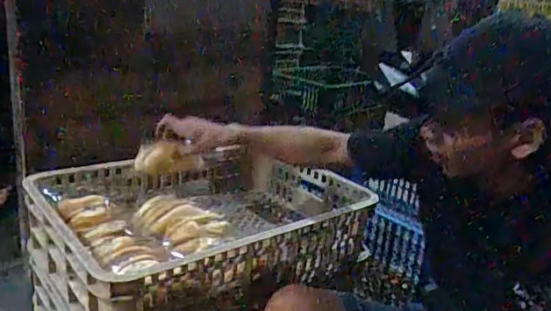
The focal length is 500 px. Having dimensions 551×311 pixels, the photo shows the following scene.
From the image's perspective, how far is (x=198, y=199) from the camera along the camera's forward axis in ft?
3.507

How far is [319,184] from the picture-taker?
1.194m

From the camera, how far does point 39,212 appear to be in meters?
0.897

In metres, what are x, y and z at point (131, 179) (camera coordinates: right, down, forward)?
(-0.314, 0.053, 1.082)

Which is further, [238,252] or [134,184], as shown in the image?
[134,184]

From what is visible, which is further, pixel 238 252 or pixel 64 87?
pixel 64 87

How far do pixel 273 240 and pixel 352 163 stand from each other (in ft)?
1.090

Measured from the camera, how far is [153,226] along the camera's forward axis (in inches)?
39.26

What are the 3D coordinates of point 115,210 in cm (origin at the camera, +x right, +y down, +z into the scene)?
(-32.9, 11.3, 102.1)

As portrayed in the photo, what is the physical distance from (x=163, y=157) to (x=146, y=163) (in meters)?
0.042

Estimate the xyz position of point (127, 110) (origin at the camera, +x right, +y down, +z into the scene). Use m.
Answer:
(-0.311, -0.095, 1.046)

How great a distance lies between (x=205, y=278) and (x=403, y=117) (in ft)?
1.594

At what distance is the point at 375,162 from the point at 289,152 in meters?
0.191

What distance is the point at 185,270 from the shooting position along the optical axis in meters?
0.758

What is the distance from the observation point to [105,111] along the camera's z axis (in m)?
1.051

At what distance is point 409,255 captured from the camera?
4.108ft

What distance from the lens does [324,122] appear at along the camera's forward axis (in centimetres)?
103.0

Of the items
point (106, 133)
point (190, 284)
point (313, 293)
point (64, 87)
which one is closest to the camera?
point (190, 284)

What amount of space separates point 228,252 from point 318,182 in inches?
17.00

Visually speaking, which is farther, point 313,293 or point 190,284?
point 313,293

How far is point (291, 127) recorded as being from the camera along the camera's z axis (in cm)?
104.8

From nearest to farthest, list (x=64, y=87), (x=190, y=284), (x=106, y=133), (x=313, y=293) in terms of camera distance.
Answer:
(x=190, y=284) < (x=313, y=293) < (x=64, y=87) < (x=106, y=133)

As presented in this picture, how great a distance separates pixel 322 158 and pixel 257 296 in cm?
36.5
